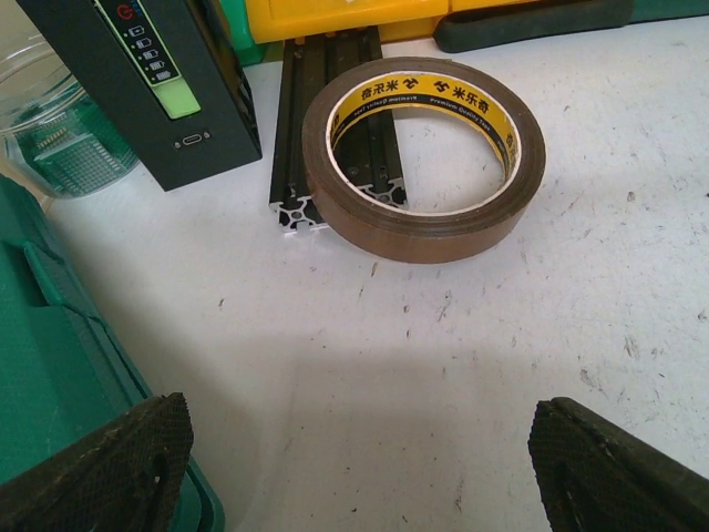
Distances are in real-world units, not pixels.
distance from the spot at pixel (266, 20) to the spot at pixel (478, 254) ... 18.9cm.
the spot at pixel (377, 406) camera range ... 15.1cm.
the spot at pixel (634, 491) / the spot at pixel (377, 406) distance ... 9.3cm.
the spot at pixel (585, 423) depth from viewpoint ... 8.1cm.
